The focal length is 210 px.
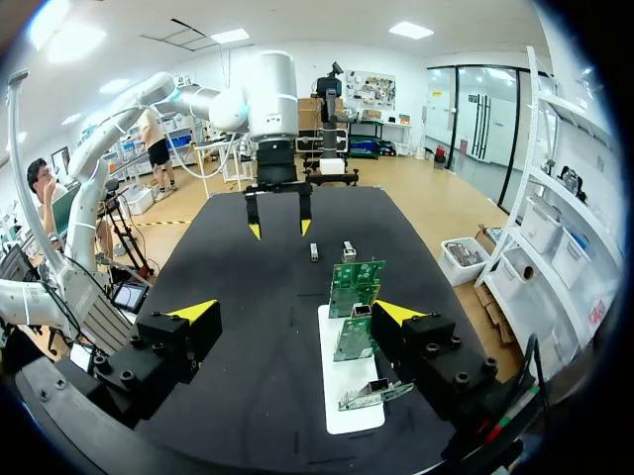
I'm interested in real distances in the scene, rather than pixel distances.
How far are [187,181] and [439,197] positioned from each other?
377.0 cm

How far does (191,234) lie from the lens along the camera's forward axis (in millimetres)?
556

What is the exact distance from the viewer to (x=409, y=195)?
7.528ft

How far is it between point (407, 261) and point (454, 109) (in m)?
4.133

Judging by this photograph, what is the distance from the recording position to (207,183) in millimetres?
2786

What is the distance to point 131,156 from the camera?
2346 mm

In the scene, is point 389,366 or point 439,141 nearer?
point 389,366

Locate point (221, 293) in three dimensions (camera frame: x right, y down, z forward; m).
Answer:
(-0.164, 0.127, 0.384)

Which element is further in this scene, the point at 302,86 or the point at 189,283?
the point at 302,86

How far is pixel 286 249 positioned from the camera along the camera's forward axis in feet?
1.621

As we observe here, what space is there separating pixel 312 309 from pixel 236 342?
0.480 feet

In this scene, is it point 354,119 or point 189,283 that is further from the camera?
point 354,119

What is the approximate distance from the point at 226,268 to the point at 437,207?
239.8 centimetres

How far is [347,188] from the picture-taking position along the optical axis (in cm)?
76.6

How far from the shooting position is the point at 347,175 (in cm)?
241.1

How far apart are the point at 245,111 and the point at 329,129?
7.279ft

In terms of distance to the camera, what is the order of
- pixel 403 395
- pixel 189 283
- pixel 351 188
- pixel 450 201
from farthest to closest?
pixel 450 201 > pixel 351 188 > pixel 189 283 > pixel 403 395

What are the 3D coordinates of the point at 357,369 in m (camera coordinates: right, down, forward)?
(0.079, 0.205, 0.251)

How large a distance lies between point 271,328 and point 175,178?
12.656 ft

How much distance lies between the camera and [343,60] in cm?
282.3

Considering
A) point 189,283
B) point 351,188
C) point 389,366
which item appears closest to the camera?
point 389,366

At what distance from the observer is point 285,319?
0.339 metres

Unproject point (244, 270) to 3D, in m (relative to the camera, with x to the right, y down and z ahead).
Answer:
(-0.128, 0.088, 0.437)
